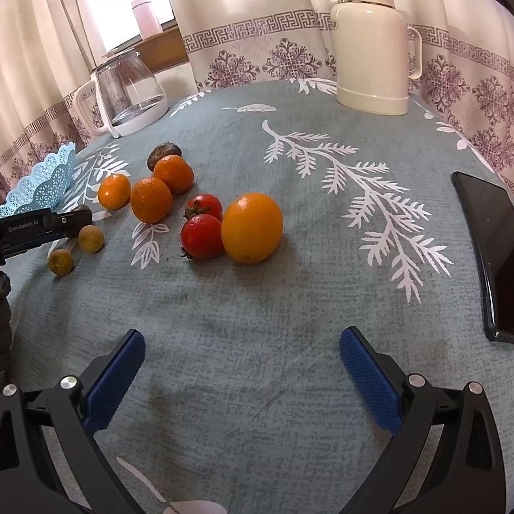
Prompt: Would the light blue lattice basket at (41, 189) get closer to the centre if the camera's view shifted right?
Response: No

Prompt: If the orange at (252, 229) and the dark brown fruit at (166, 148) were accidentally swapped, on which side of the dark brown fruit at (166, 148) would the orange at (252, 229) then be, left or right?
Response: Left

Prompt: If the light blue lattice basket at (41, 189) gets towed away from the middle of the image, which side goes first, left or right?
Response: Left

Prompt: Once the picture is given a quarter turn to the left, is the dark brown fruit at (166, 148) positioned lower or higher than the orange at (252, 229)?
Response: Lower

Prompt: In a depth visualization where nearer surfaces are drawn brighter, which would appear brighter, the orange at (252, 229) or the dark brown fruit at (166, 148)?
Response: The orange

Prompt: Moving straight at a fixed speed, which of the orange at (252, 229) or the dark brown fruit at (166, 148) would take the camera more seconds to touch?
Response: The dark brown fruit

